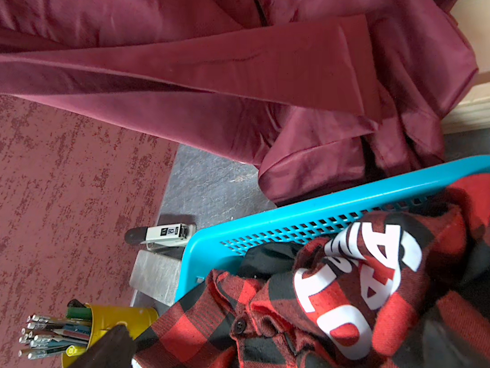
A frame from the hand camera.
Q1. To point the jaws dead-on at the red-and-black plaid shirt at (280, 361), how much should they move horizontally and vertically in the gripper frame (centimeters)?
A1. right by 0.4, down by 15.9

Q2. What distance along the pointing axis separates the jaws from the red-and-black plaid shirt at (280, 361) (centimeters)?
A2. 9.9

